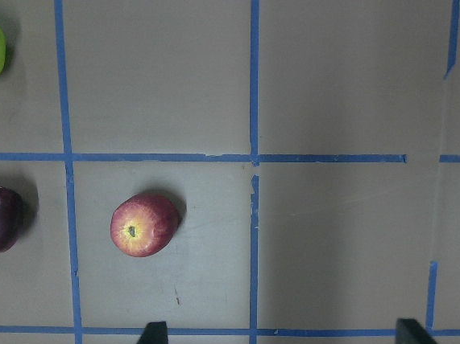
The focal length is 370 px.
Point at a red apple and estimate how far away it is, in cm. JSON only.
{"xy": [145, 223], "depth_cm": 42.3}
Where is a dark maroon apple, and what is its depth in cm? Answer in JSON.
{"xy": [7, 209], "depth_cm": 44.2}
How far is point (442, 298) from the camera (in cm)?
50.5
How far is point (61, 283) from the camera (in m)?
0.502
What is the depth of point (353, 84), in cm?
46.3
